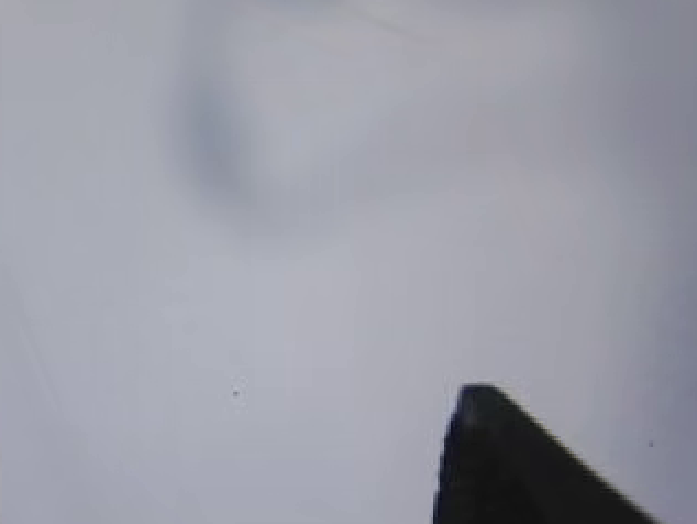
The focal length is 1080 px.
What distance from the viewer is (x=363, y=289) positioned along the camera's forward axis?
0.277m

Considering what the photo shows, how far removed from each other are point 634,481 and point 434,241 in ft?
0.260

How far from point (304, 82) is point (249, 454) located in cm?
10.0

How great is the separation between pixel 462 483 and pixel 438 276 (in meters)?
0.165

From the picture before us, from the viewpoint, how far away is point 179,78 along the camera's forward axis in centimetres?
26.4

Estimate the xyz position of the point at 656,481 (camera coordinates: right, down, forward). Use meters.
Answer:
(0.076, 0.054, 0.288)

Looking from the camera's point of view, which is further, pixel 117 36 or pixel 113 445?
pixel 113 445

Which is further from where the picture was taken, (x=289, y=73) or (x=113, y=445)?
(x=113, y=445)

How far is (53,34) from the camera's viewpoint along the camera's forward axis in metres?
0.262

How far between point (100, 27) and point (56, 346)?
0.085 metres

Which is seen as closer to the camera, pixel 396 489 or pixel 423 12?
pixel 423 12

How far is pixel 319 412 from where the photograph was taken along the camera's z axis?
0.937ft

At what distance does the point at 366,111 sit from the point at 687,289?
0.089 metres

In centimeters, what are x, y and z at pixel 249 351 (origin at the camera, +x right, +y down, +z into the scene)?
(-2.6, 2.3, 28.2)

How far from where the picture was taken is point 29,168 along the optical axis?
27.1cm

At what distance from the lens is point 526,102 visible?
10.40 inches

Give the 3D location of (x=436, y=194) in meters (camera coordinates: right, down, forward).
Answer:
(0.022, -0.017, 0.271)

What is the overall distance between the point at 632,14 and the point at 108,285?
144mm

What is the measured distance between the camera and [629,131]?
26.6 centimetres

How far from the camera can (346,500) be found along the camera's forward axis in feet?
0.957

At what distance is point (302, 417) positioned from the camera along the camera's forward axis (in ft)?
0.938
